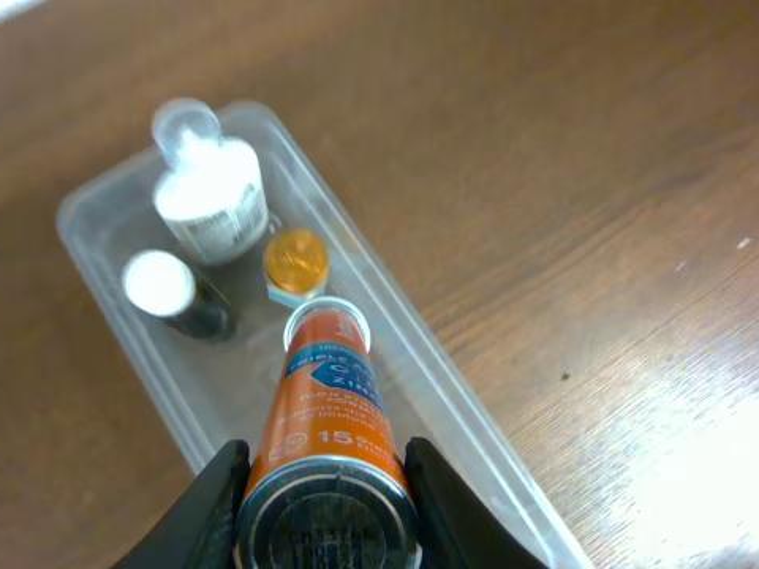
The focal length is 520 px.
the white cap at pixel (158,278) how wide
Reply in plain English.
The white cap at pixel (158,278) has a width of 0.03 m.

